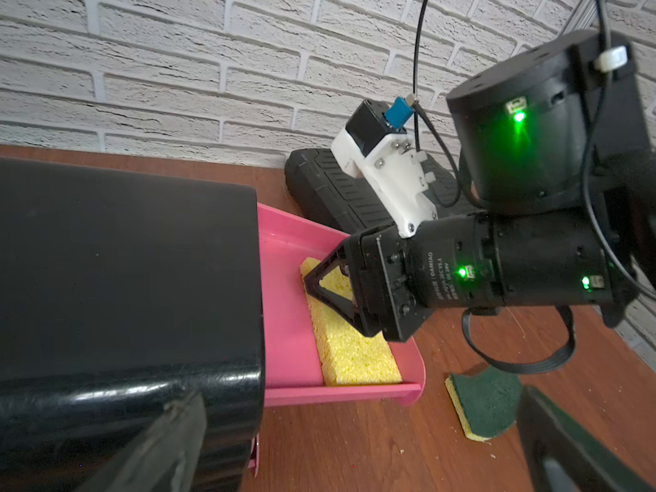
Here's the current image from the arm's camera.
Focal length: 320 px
> Forward distance along the tool axis, fingertips to the green-topped sponge at x=485, y=394 (centimeters)?
19.5 cm.
> lateral offset of the yellow sponge at x=357, y=357 from the gripper fingers (centimeters)?
0.6 cm to the left.
> Please report the left/right offset of the green-topped sponge at x=485, y=394 from the gripper. (Unit: centimeters)
15.0 cm to the right.
> Along the approach axis, how far is the yellow sponge at x=357, y=357 ahead of the jaws (centimeters)?
13.4 cm.
